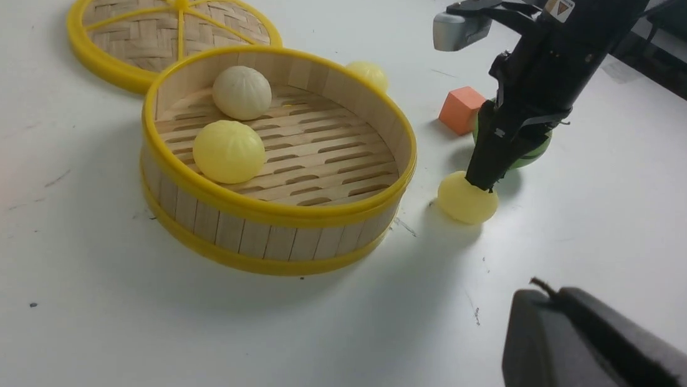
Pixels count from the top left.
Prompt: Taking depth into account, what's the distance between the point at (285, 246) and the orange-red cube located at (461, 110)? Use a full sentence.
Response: The distance from the point at (285, 246) to the orange-red cube located at (461, 110) is 315 mm.

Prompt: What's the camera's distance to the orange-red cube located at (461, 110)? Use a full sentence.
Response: The orange-red cube located at (461, 110) is at a depth of 631 mm.

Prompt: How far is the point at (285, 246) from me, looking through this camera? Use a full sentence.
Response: The distance between the lens and the point at (285, 246) is 402 mm.

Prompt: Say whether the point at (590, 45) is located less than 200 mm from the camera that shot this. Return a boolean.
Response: false

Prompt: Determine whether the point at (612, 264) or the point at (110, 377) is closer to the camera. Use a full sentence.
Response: Checking the point at (612, 264) against the point at (110, 377), the one with less depth is the point at (110, 377).

